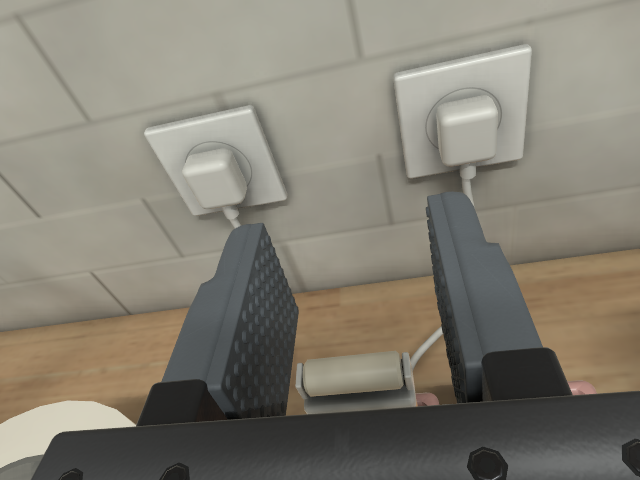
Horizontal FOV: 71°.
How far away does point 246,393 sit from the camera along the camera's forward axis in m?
0.095

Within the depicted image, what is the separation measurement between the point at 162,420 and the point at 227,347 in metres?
0.018

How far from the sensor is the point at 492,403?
0.203 feet

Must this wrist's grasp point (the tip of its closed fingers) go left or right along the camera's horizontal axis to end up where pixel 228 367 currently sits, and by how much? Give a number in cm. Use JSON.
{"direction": "left", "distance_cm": 2.8}

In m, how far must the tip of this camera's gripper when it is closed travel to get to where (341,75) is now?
0.198

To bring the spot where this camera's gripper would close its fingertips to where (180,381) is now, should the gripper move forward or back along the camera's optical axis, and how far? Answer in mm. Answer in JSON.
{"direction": "back", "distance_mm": 46}

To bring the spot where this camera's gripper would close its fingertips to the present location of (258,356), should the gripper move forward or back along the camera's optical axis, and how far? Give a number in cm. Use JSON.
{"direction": "back", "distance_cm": 2.8}

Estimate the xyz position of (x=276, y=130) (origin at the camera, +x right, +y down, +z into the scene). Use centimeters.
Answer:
(-3.2, -8.0, 32.4)

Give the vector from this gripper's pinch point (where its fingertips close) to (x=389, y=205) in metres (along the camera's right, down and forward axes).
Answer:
(0.048, -0.035, 0.240)

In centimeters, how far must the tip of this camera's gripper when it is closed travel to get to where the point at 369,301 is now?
30.6

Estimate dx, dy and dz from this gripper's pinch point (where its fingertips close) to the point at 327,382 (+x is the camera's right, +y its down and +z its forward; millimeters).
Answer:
(-7, 55, 58)

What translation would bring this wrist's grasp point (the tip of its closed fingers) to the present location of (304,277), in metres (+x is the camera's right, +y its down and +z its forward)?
(-0.026, 0.031, 0.310)

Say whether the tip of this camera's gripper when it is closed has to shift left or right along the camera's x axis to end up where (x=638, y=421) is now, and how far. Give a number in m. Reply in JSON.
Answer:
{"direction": "right", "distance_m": 0.029}

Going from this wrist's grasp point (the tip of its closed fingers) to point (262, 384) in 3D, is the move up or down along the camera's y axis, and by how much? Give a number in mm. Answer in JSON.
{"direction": "down", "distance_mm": 28}

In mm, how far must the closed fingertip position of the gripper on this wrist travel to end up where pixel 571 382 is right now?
176

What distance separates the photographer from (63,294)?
1.555 feet

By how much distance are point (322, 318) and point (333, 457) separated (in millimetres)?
371

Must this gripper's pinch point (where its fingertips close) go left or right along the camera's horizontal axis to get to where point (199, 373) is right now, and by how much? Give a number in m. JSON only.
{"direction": "left", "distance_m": 0.034}

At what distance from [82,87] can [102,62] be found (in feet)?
0.088

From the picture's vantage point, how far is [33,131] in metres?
0.331
